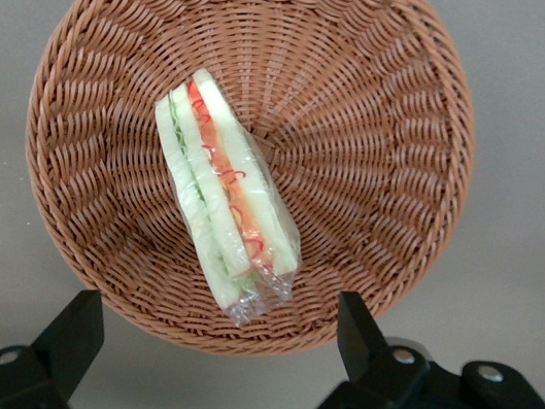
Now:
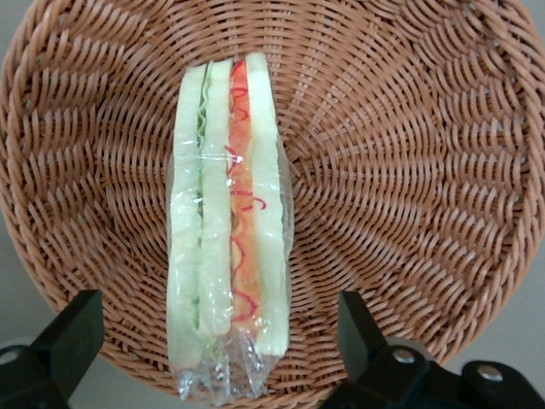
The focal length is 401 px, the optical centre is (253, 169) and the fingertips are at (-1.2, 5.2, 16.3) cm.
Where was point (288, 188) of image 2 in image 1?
[260, 156]
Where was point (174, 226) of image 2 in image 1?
[187, 214]
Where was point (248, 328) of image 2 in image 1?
[263, 260]
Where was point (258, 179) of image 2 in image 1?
[233, 158]
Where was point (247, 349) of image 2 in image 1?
[267, 274]
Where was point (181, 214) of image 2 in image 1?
[189, 205]
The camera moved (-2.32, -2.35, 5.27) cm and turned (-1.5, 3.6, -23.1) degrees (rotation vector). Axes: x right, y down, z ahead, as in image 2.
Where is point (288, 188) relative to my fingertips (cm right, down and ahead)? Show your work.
Same point in image 1: (260, 156)
Lens distortion: small
Corrected for the turn = (260, 156) rotated by (1.5, -3.6, 23.1) degrees = (242, 145)
Disparity in x = 242 - 288 = -46 px
Pixels from centre = 242 - 253 = -11 px
Depth = (focal length × move right - pixels from centre × move ahead) / disparity = (401 × (-2.32) - (-11) × 5.27) / (-46) = (-930.32 - (-57.97)) / (-46) = -872.35 / (-46) = 19.0 cm
Right of the camera = (x - centre x) × depth / focal length = (288 - 253) × 19.0 / 401 = 1.7 cm
Down from the camera = (y - centre y) × depth / focal length = (188 - 169) × 19.0 / 401 = 0.9 cm
From the fingertips = (right, down, depth) - fingertips = (1.7, 0.9, 19.0) - (-1.2, 5.2, 16.3) = (2.9, -4.3, 2.7) cm
Between the fingers? no
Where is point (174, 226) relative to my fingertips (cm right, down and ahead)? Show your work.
Same point in image 1: (187, 214)
Lens distortion: small
Corrected for the turn = (187, 214) rotated by (1.5, -3.6, 23.1) degrees = (151, 169)
Disparity in y = 169 - 226 = -57 px
Pixels from centre = 169 - 169 = 0 px
Depth = (focal length × move down - pixels from centre × move ahead) / disparity = (401 × (-2.35) - 0 × 5.27) / (-57) = (-942.35 - 0) / (-57) = -942.35 / (-57) = 16.5 cm
Right of the camera = (x - centre x) × depth / focal length = (174 - 253) × 16.5 / 401 = -3.3 cm
Down from the camera = (y - centre y) × depth / focal length = (226 - 169) × 16.5 / 401 = 2.3 cm
From the fingertips = (right, down, depth) - fingertips = (-3.3, 2.3, 16.5) - (-1.2, 5.2, 16.3) = (-2.1, -2.9, 0.2) cm
Between the fingers? no
